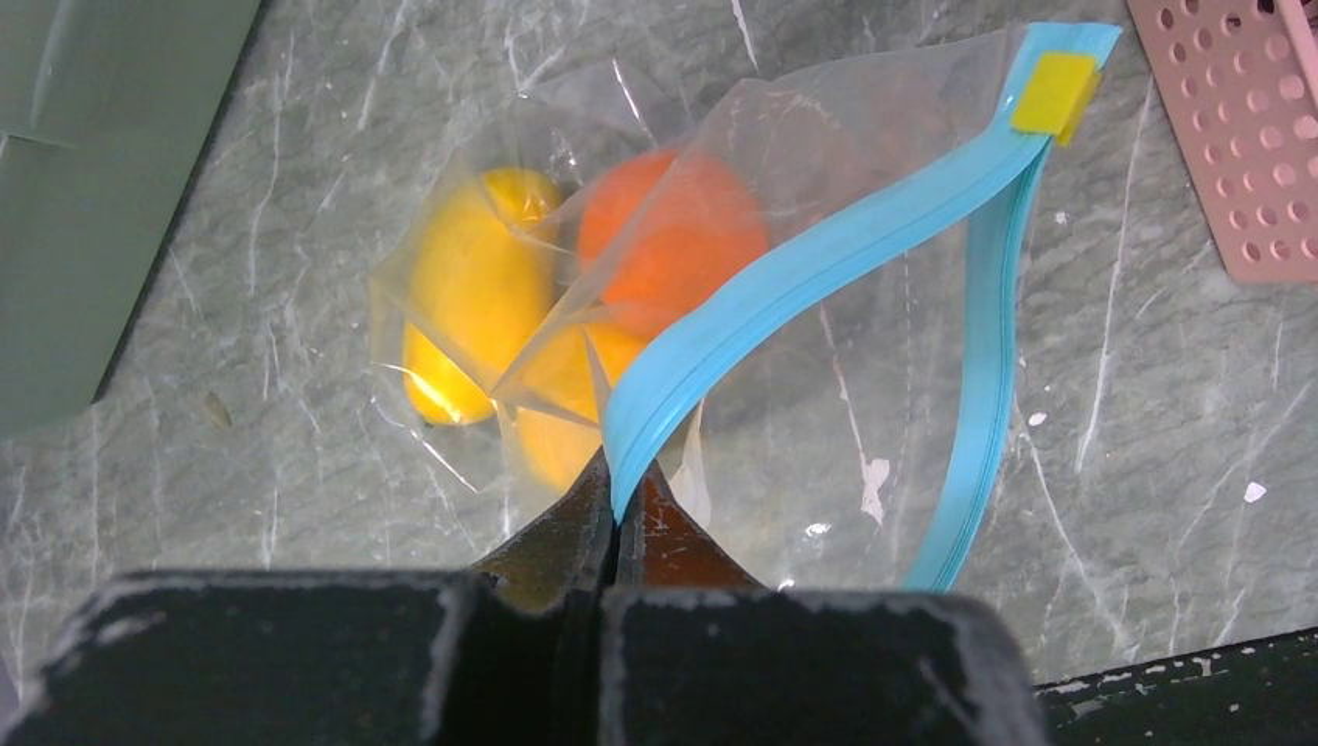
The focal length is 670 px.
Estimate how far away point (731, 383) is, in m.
0.331
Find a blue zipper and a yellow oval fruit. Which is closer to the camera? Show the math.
Blue zipper: at (990, 170), depth ≈ 11.8 cm
Yellow oval fruit: at (482, 272), depth ≈ 29.6 cm
Comparison: 11.8 < 29.6
Closer to the camera: blue zipper
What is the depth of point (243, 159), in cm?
33.9
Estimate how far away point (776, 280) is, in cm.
11.2
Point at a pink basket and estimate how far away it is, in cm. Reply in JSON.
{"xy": [1228, 47], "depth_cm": 24.8}
